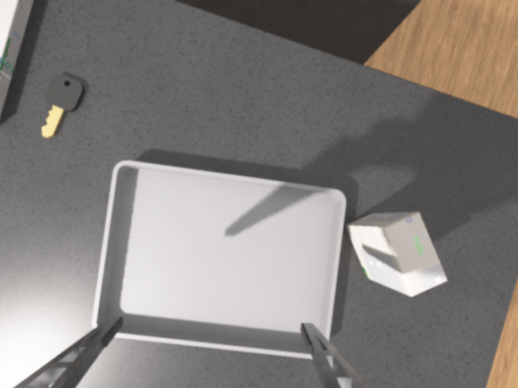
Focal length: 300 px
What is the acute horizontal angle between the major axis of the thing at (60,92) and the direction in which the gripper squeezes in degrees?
about 70°
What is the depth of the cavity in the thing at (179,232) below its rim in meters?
about 0.013m
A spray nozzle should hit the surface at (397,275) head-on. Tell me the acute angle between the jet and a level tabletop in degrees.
about 0°
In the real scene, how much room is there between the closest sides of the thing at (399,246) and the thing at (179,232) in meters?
about 0.007m
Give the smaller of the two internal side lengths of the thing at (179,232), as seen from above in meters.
about 0.102m
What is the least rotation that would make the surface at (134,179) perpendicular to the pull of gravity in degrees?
about 0°
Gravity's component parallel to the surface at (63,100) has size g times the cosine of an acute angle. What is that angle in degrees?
about 90°
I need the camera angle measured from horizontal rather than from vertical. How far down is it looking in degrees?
about 82°
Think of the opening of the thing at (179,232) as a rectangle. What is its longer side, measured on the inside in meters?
about 0.141m
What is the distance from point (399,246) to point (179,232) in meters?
about 0.130m
